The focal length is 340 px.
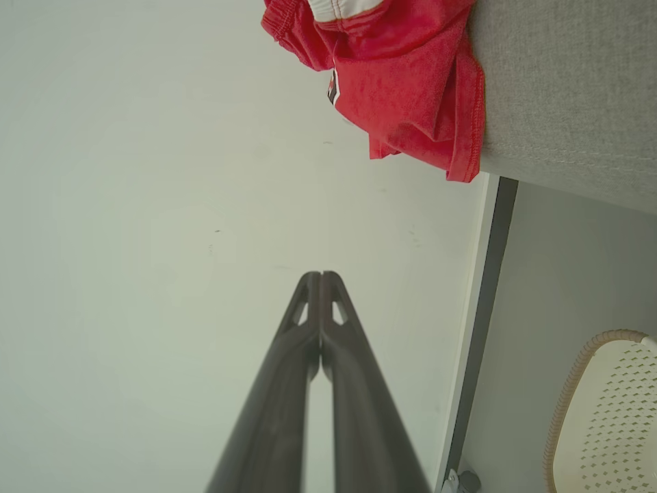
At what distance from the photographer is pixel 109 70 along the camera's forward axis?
51.1 centimetres

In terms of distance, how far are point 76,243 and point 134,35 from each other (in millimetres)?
364

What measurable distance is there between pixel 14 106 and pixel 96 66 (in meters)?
0.147

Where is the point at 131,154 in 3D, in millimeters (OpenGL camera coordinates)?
(-325, 152, -559)

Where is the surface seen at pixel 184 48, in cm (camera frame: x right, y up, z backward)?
(-21.6, 29.7, -51.4)

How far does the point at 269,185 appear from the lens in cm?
60.2

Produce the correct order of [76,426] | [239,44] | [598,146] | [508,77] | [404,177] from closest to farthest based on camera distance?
1. [598,146]
2. [508,77]
3. [239,44]
4. [404,177]
5. [76,426]

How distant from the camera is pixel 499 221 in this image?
65.8 cm

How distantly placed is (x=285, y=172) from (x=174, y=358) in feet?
1.534

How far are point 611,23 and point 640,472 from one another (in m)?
0.579

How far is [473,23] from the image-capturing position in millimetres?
203

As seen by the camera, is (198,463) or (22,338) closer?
(22,338)

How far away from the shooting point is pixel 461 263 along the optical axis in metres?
0.691

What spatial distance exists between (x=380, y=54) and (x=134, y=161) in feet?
1.622

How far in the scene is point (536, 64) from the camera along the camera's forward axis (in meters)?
0.166

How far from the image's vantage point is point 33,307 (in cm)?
62.9

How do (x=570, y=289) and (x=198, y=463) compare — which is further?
(x=198, y=463)

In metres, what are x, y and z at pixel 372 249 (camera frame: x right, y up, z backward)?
(0.089, -0.006, -0.663)

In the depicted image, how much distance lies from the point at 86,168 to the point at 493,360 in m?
0.895

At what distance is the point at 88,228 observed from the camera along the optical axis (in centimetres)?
59.2

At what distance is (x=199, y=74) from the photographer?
52.9 centimetres

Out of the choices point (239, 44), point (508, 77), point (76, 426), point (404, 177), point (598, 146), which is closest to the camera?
point (598, 146)
